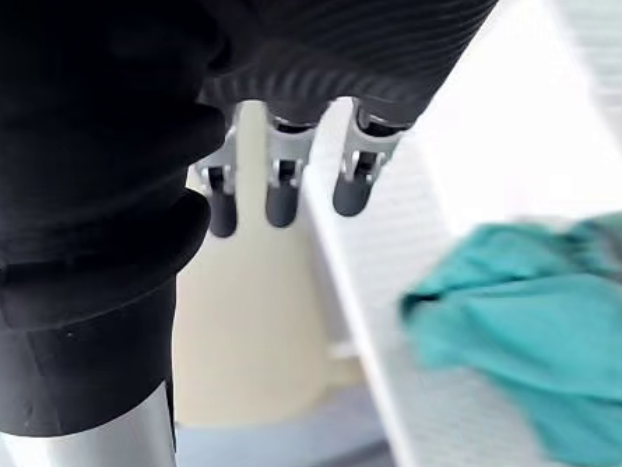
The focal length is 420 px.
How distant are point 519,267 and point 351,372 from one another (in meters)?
0.18

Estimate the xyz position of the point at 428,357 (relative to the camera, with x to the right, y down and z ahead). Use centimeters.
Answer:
(9.5, 10.2, 35.0)

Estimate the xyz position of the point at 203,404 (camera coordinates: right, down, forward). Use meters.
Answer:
(-0.105, 0.168, 0.394)

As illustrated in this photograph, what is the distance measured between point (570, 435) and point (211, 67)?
13.36 inches

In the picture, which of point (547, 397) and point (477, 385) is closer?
point (547, 397)

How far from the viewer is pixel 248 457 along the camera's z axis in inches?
20.94

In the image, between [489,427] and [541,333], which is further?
[489,427]

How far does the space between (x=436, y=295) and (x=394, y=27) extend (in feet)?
1.02

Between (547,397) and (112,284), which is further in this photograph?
(547,397)

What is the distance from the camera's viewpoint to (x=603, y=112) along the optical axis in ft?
0.71

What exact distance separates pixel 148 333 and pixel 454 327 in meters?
0.30

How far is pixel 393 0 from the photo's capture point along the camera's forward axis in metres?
0.07

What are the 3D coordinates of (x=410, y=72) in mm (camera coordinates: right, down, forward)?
(20, -33, 93)

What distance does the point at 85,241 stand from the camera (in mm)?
49

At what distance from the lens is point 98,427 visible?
2.31 inches

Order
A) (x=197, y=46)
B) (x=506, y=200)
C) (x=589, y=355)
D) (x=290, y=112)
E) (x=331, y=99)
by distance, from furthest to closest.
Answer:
(x=506, y=200) → (x=589, y=355) → (x=290, y=112) → (x=331, y=99) → (x=197, y=46)

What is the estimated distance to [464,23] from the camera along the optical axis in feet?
0.27

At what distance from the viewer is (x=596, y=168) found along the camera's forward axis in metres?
0.30

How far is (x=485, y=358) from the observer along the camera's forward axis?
0.994 feet

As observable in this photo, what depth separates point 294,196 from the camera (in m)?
0.20

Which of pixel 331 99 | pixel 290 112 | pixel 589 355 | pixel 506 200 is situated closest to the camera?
pixel 331 99

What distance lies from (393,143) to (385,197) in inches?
10.81
